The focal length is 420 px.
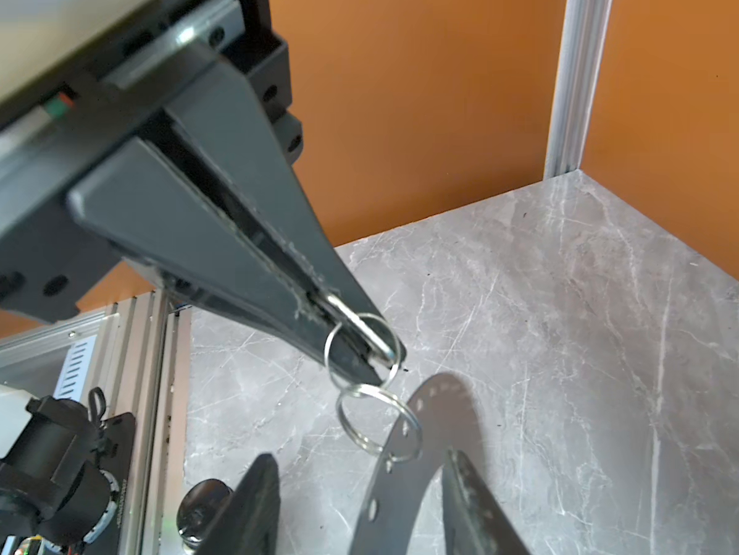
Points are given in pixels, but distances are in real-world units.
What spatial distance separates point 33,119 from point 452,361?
47.8 cm

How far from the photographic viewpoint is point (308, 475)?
44.6cm

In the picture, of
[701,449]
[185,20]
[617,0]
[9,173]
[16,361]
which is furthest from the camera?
[16,361]

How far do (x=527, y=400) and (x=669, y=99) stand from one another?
41.8cm

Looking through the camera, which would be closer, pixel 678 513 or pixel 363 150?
pixel 678 513

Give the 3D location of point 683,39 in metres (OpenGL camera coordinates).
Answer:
(0.387, 0.275, -0.496)

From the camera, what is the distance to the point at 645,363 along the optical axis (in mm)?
481

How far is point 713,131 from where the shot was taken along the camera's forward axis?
19.80 inches

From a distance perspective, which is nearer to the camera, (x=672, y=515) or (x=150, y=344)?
(x=672, y=515)

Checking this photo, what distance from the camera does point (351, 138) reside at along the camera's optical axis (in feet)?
2.01

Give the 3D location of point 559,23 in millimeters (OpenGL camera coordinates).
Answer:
(286, 359, -601)

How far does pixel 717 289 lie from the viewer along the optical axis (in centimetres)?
53.4

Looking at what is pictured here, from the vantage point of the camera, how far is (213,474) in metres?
0.46

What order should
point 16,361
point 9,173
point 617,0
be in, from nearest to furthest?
point 9,173
point 617,0
point 16,361

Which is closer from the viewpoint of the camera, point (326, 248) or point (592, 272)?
point (326, 248)

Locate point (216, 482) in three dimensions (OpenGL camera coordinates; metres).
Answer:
(-0.121, -0.149, -0.342)

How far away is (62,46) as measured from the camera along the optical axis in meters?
0.09

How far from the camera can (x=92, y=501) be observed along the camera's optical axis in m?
0.41

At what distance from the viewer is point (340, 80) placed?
0.56 metres

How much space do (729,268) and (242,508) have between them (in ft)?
2.21

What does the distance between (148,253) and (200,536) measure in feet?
0.98

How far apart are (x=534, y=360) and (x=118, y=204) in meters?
0.49

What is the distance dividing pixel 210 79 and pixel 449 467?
0.319ft
